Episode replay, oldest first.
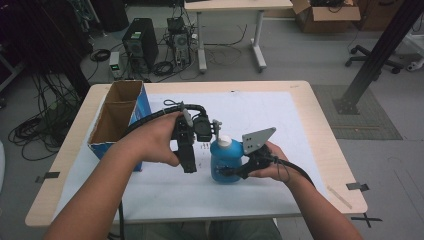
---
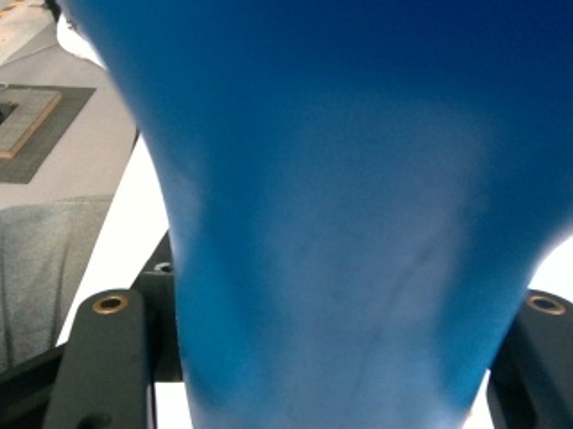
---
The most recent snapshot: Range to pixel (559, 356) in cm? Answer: 6.3 centimeters
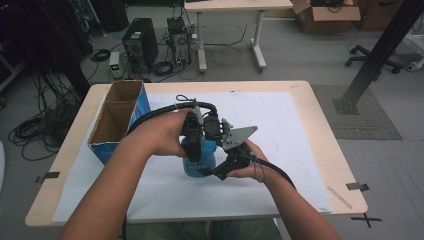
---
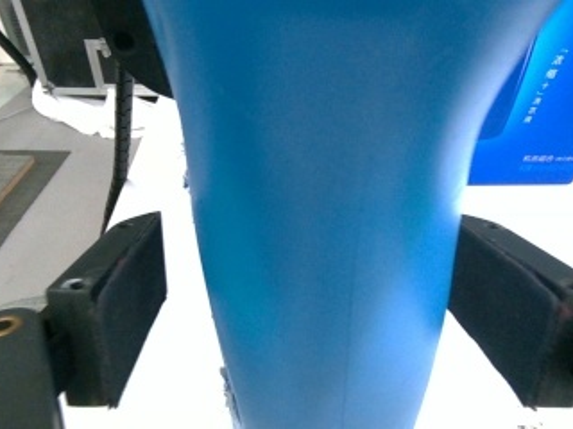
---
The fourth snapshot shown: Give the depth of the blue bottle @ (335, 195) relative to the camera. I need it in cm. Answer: 6.5 centimeters
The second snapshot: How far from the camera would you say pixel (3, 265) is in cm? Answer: 33.8 centimeters
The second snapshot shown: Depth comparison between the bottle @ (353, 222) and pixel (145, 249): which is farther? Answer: pixel (145, 249)
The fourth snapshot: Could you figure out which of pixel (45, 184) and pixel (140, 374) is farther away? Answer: pixel (45, 184)
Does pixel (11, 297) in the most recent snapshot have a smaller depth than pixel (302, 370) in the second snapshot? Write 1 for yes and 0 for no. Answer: 0
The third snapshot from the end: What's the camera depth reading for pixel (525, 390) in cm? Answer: 6.8 centimeters
